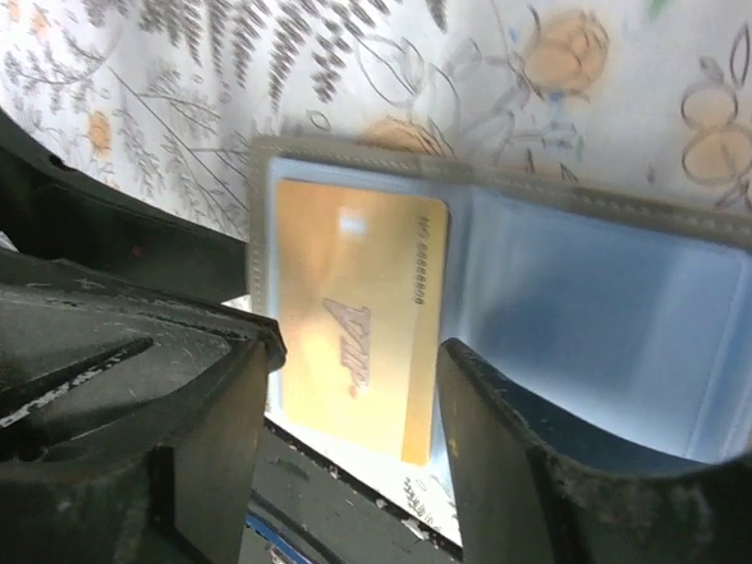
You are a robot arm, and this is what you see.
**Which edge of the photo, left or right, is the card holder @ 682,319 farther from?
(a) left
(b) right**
(a)

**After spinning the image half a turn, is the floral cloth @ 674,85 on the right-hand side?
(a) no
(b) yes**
(a)

